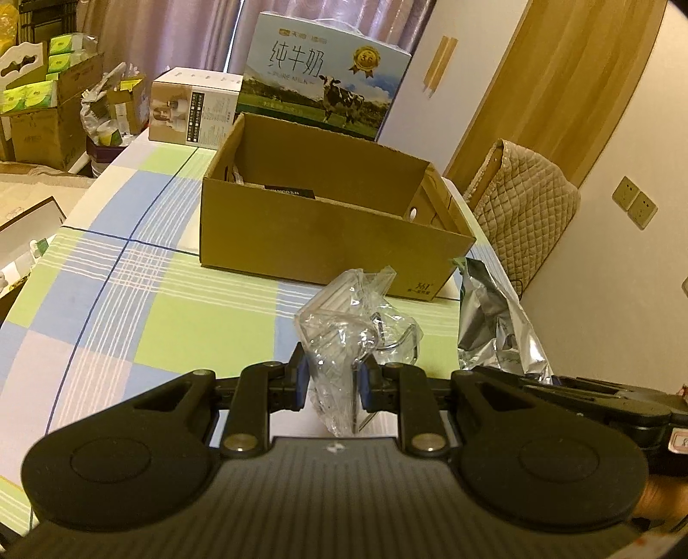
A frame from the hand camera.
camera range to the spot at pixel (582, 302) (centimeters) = 79.9
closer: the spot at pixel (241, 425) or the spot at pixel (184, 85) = spot at pixel (241, 425)
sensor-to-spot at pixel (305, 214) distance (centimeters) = 33.8
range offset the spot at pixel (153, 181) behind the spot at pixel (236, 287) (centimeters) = 8.2
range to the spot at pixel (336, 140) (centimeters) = 48.7
